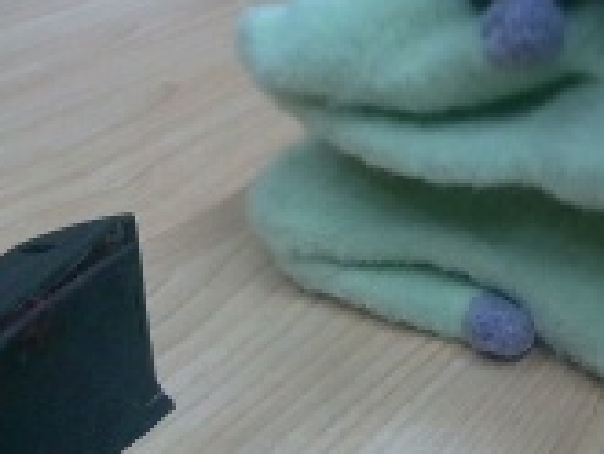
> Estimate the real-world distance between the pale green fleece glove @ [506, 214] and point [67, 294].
4.6 inches.
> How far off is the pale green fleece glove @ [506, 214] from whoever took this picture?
7.0 inches.
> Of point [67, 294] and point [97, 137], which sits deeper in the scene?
Point [97, 137].
